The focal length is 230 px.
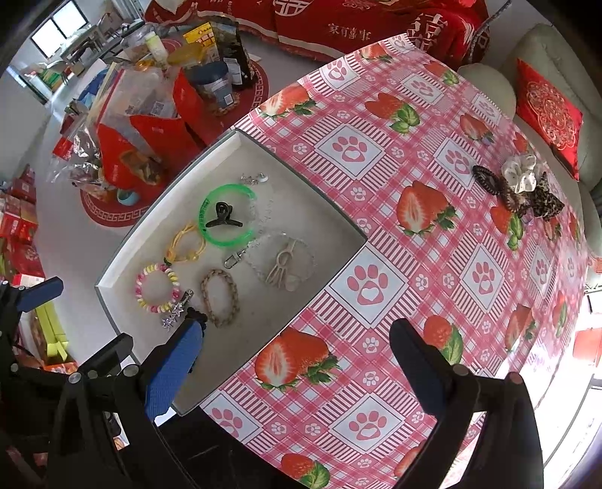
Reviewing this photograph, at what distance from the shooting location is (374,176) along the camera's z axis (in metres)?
0.273

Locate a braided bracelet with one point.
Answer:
(222, 297)

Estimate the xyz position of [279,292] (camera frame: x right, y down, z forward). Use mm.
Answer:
(-17, 38, 248)

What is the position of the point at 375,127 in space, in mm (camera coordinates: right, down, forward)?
(117, -189, 286)

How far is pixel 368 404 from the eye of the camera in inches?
8.81

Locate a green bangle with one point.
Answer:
(202,219)

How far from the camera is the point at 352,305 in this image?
24.6 centimetres

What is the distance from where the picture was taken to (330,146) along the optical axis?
0.928ft

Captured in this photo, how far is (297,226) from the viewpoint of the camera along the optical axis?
25.9 centimetres

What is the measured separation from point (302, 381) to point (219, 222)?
0.204 m

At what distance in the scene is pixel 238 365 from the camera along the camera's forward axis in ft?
0.698

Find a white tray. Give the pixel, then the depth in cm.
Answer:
(324, 210), 25.4 cm

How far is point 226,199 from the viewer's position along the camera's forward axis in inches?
10.56

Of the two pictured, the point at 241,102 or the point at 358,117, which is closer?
the point at 358,117

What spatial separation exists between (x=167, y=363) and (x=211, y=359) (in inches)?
7.28

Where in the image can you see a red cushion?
(549, 113)

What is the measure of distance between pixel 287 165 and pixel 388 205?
130 mm

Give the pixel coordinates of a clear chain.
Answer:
[252,265]

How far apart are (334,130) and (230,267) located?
9.08 inches

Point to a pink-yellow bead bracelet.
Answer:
(158,288)

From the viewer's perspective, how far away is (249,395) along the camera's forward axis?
235 mm

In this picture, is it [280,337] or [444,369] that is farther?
[280,337]

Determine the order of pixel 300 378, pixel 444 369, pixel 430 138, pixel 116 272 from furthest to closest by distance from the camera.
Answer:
pixel 430 138 > pixel 116 272 > pixel 300 378 > pixel 444 369
